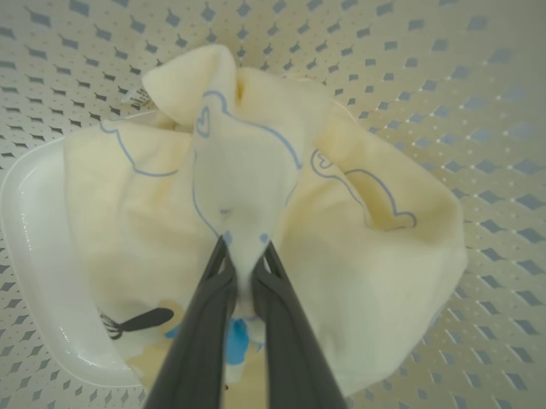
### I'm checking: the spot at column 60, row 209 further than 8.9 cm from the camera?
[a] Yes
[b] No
a

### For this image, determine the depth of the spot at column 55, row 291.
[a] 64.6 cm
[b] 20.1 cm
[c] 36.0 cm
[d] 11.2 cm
b

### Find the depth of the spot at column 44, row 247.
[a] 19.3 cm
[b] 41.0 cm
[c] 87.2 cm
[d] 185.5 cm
a

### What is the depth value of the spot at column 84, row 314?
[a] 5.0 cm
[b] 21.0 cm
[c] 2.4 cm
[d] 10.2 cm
b

